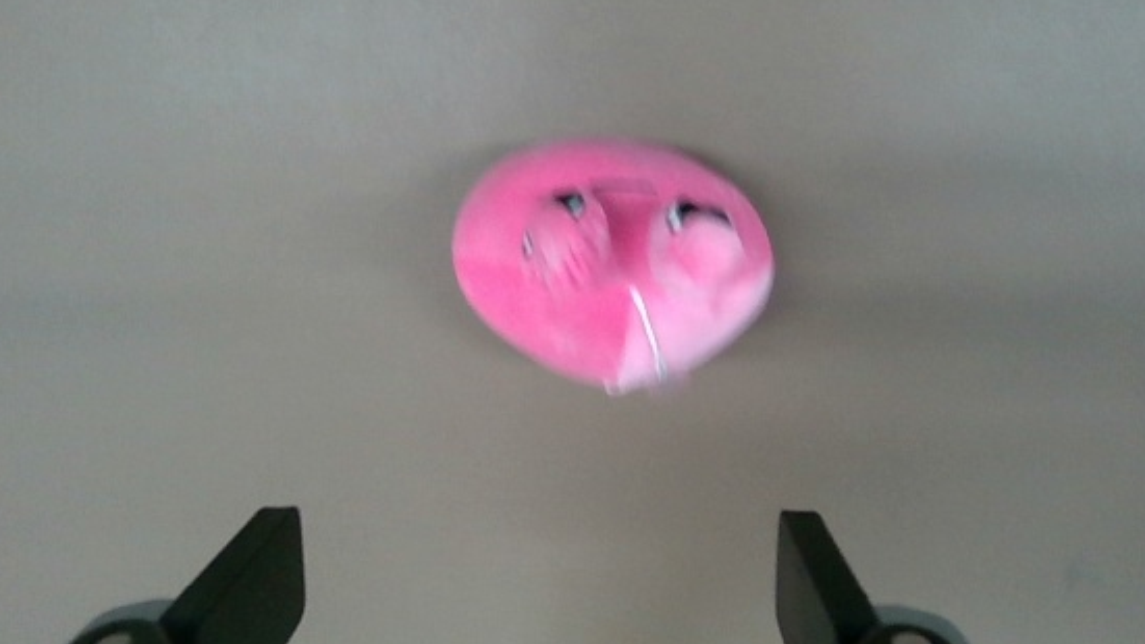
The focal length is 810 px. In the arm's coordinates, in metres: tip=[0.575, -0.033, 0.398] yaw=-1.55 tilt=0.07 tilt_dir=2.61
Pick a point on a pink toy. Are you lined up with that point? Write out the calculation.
Pink toy: pixel (609, 256)
Where the gripper would land: (589, 298)
Gap right in the image: about 0.011 m
Gap up in the image: about 0.024 m
Image right, in the arm's axes = (cos(yaw), sin(yaw)) = (cos(-1.55), sin(-1.55)) = (0.021, -1.000)
Image up, in the arm's axes = (-sin(yaw), cos(yaw)) = (1.000, 0.021)
Move = gap right * image right + gap up * image up = 0.011 * (0.021, -1.000) + 0.024 * (1.000, 0.021) = (0.024, -0.010) m
New position = tip + move = (0.575, -0.033) + (0.024, -0.010) = (0.599, -0.043) m
Length of the move = sqrt(0.024^2 + (-0.010)^2) = 0.026 m
Lined up (within 0.02 m)? 0.026 >= 0.02, so no
